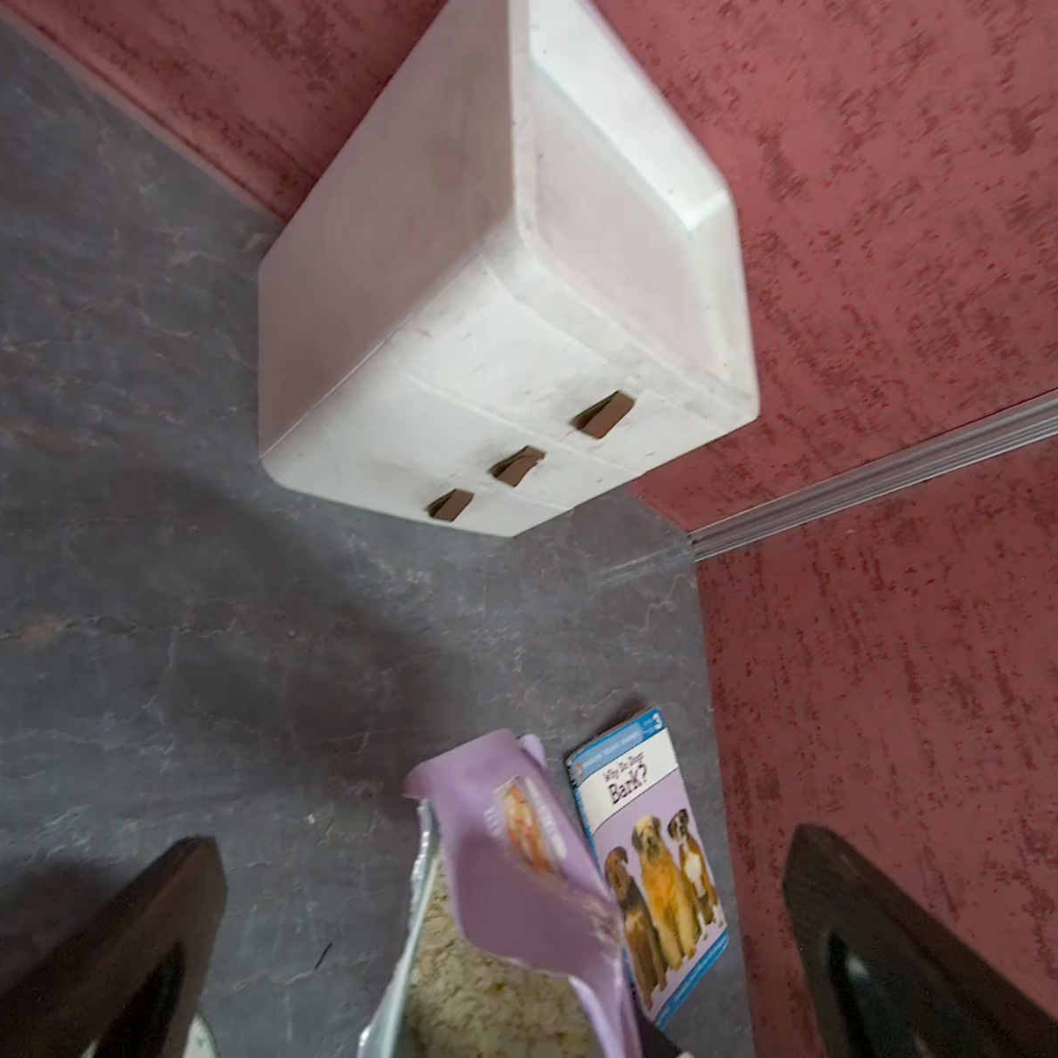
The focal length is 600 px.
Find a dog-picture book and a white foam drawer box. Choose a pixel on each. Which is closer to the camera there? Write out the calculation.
Dog-picture book: pixel (626, 777), depth: about 58.6 cm
White foam drawer box: pixel (508, 339), depth: about 30.7 cm
Compare the depths: 30.7 < 58.6
Closer to the camera: white foam drawer box
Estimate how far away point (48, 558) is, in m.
0.31
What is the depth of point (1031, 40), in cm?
39.8
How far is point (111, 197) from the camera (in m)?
0.40
